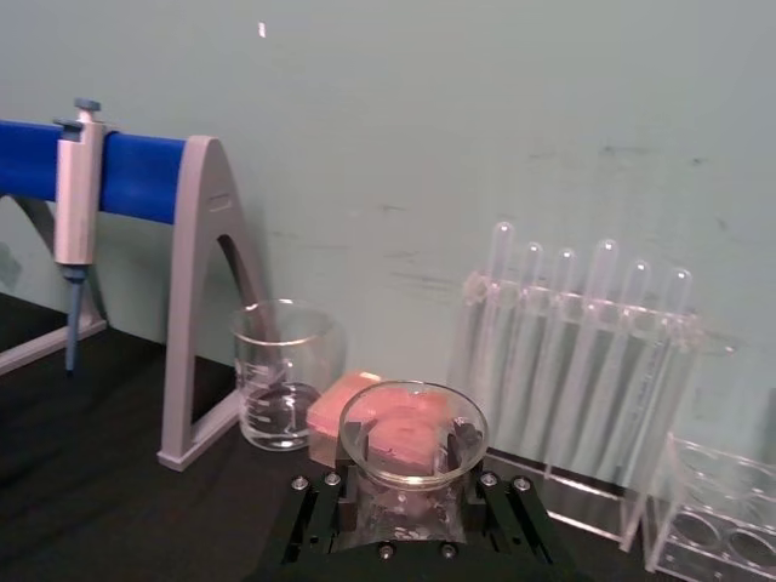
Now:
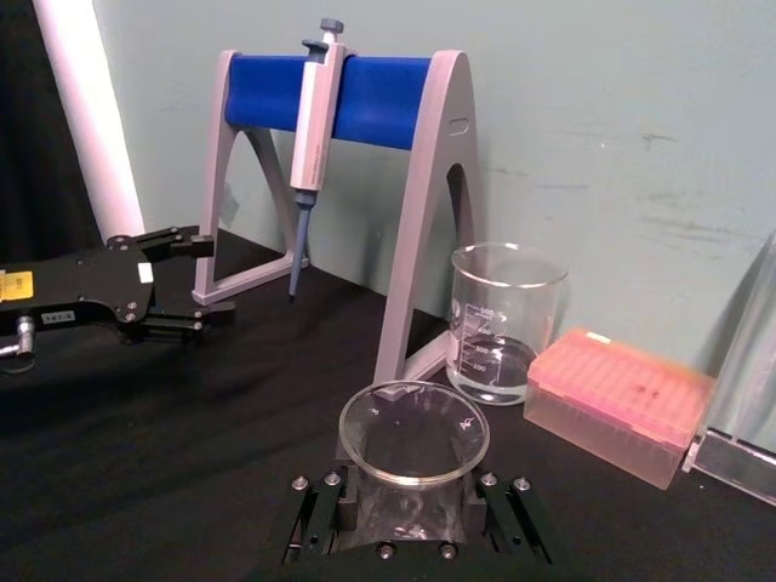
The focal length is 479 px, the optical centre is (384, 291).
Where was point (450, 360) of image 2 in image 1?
[242, 416]
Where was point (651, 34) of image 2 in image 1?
[374, 126]
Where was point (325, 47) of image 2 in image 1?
[80, 127]
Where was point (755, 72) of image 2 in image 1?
[446, 161]
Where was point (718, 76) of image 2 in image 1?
[424, 163]
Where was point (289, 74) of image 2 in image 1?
[49, 145]
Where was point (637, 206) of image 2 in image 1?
[385, 263]
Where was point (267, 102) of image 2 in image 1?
[28, 171]
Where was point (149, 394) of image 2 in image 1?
out of view
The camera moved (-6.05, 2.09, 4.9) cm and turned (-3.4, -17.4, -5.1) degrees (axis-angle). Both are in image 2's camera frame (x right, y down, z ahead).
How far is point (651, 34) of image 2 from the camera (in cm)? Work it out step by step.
Match in image 1: (374, 126)
Lens distortion: small
With the camera's turn undone = (374, 126) rotated by (3.4, 17.4, 5.1) degrees = (542, 91)
Parallax in x = 542 - 651 = -109 px
Pixels from centre = 542 - 384 = 158 px
Depth = (focal length * move right - pixels from centre * move ahead) / parallax = (479 * (-6.05) - 158 * 4.9) / (-109) = (-2897.95 - 774.2) / (-109) = -3672.15 / (-109) = 33.7 cm
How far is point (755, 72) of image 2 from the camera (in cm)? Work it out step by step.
Match in image 1: (446, 161)
Lens distortion: small
With the camera's turn undone = (446, 161) rotated by (3.4, 17.4, 5.1) degrees = (622, 129)
Parallax in x = 622 - 755 = -133 px
Pixels from centre = 622 - 384 = 238 px
Depth = (focal length * move right - pixels from centre * move ahead) / parallax = (479 * (-6.05) - 238 * 4.9) / (-133) = (-2897.95 - 1166.2) / (-133) = -4064.15 / (-133) = 30.6 cm
